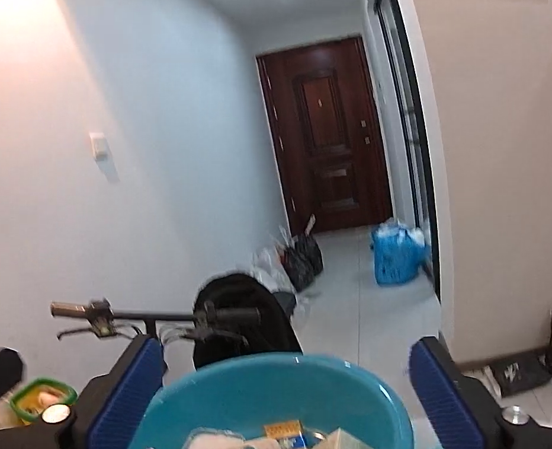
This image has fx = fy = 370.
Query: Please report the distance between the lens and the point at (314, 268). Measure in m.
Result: 3.02 meters
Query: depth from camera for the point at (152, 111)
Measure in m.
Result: 1.69 meters
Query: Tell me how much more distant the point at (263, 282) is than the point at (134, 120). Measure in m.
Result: 1.11 meters
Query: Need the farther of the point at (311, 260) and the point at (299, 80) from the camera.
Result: the point at (299, 80)
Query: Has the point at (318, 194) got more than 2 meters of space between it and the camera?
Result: yes
